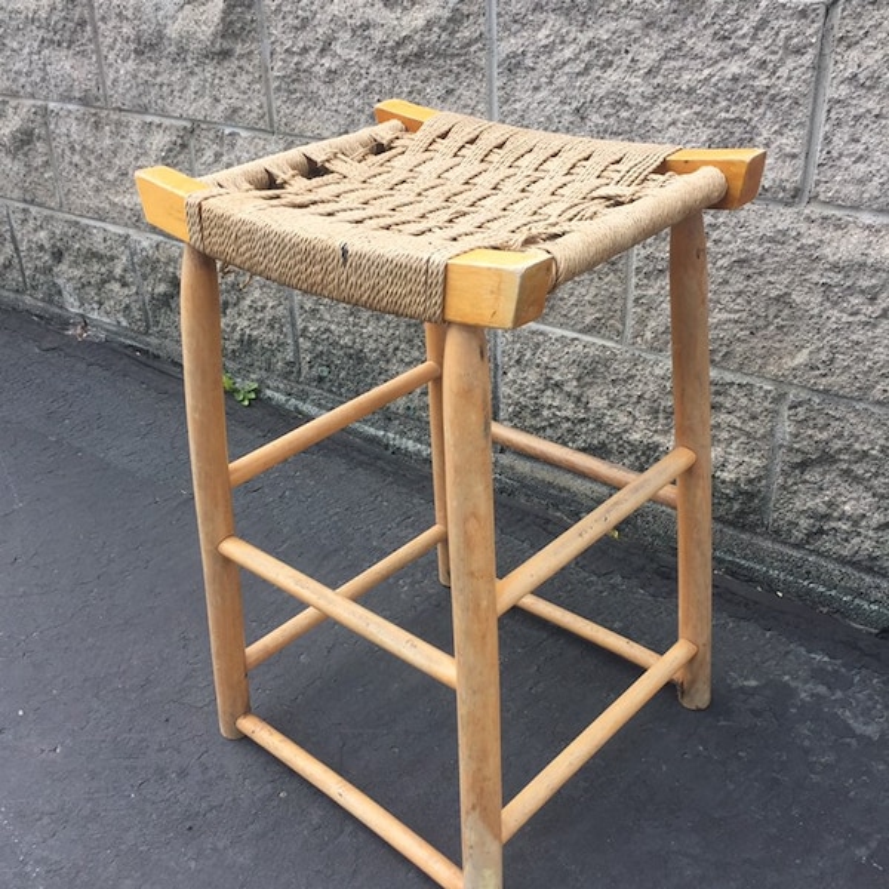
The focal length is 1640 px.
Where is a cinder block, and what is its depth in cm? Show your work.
Position in the image: (634, 411)
Opposite edges: (504, 360), (768, 464)
Apparent size = √((768 - 504)² + (464 - 360)²) = 284 px
True size ≈ 35.4 cm
Depth = focal length · true size / apparent size = 1640 · 35.4 / 284 = 204.4 cm
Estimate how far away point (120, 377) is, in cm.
270.2
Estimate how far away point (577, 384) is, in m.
2.086
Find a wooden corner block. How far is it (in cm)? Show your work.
Position in the image: (497, 288)
Opposite edges: (445, 297), (551, 277)
Apparent size = √((551 - 445)² + (297 - 277)²) = 108 px
True size ≈ 8.8 cm
Depth = focal length · true size / apparent size = 1640 · 8.8 / 108 = 133.6 cm
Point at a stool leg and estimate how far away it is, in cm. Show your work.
Position in the image: (474, 600)
Opposite edges: (461, 325), (483, 885)
Apparent size = √((483 - 461)² + (885 - 325)²) = 560 px
True size ≈ 48.9 cm
Depth = focal length · true size / apparent size = 1640 · 48.9 / 560 = 143.2 cm
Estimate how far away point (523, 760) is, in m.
1.781
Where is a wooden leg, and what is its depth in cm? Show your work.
Position in the image: (692, 439)
Opposite edges: (688, 217), (697, 706)
Apparent size = √((697 - 688)² + (706 - 217)²) = 489 px
True size ≈ 49.6 cm
Depth = focal length · true size / apparent size = 1640 · 49.6 / 489 = 166.3 cm
